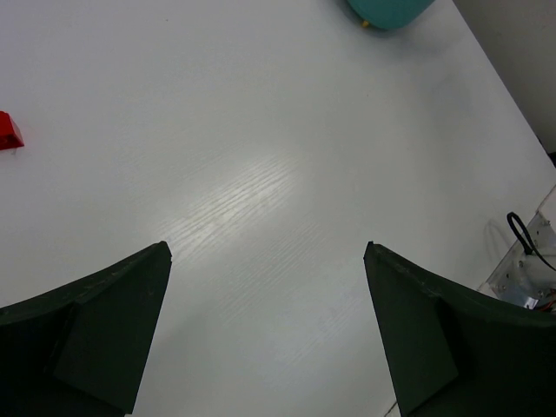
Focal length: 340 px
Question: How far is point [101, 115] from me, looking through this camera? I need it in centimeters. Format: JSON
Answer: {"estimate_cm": 34.5}

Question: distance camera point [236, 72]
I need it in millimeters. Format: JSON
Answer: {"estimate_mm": 418}

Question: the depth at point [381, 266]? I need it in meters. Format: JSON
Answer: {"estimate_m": 0.126}

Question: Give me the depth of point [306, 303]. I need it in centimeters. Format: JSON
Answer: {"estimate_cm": 39.2}

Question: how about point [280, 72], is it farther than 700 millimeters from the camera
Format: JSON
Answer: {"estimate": false}

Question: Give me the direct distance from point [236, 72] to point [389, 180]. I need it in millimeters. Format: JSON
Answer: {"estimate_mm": 252}

